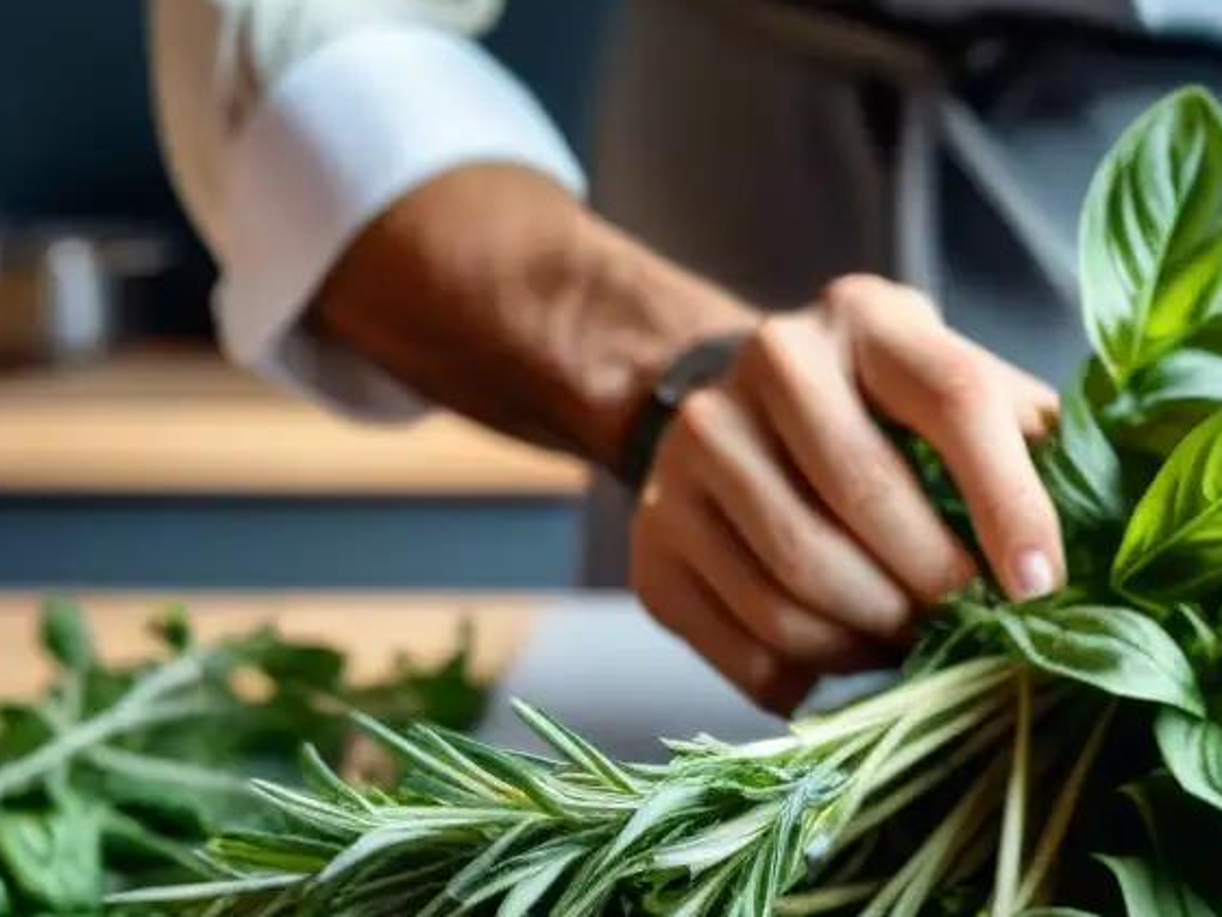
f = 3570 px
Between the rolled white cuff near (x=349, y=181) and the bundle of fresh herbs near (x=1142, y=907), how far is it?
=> 437 mm
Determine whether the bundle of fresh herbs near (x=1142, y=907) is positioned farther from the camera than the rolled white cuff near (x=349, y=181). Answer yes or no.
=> no
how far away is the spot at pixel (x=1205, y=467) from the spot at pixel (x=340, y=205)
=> 389 mm
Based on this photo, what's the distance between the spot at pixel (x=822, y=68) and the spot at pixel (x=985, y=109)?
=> 55 mm
